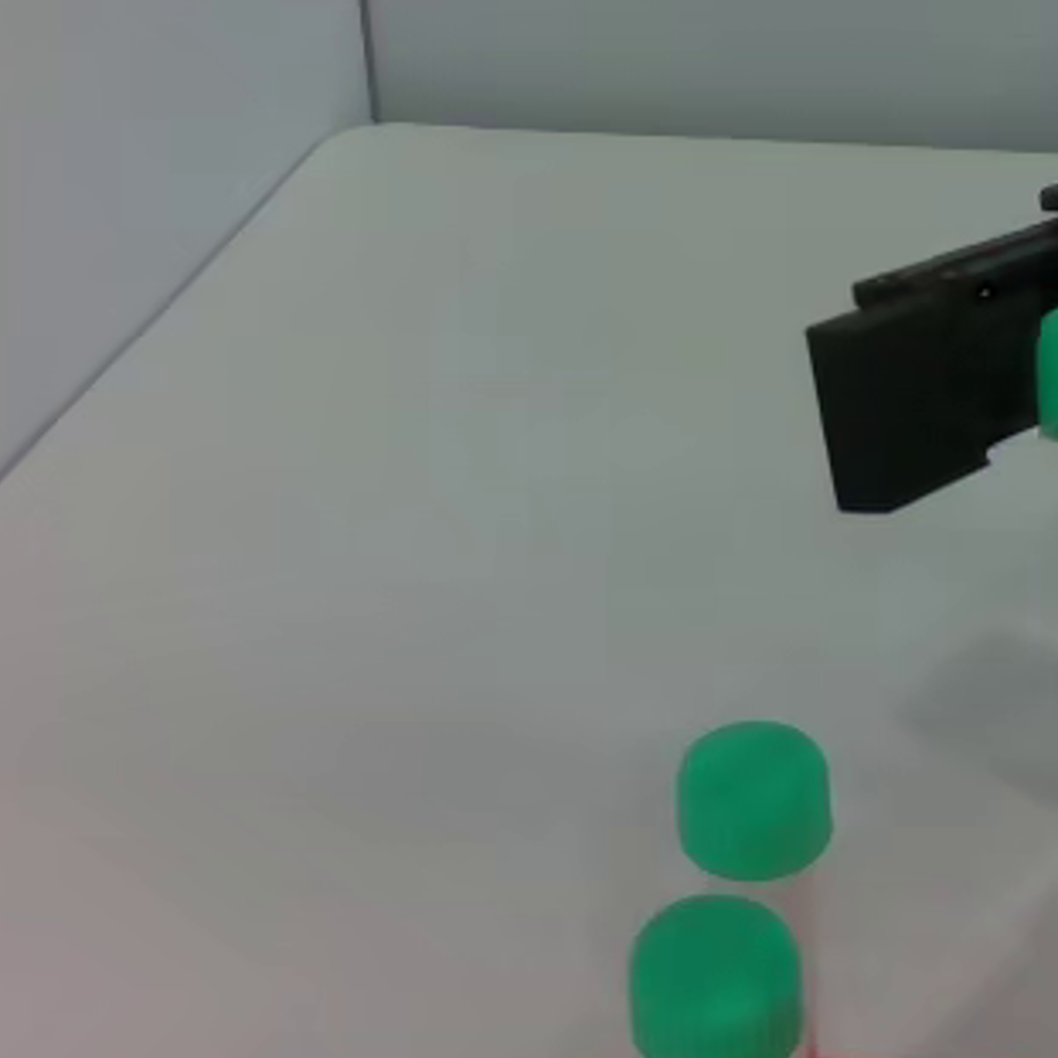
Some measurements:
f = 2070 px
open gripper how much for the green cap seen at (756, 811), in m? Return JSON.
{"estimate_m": 0.020}

